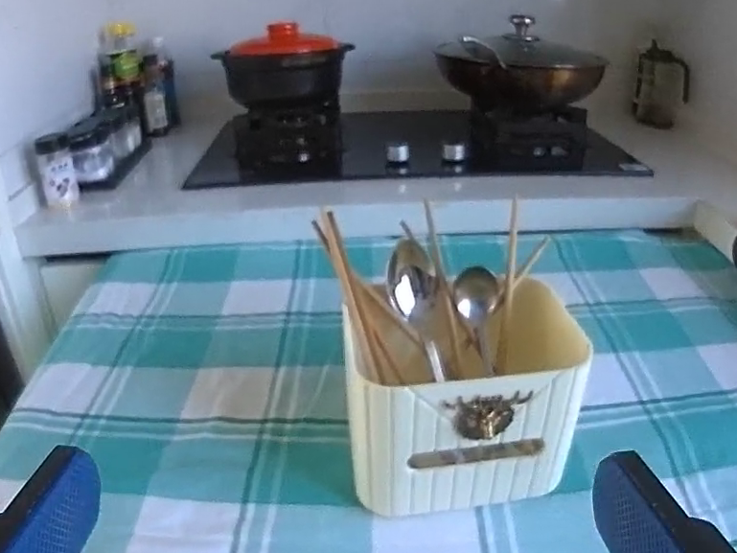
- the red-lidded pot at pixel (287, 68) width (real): 20.0 centimeters.
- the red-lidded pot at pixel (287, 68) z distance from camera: 91.8 centimeters.
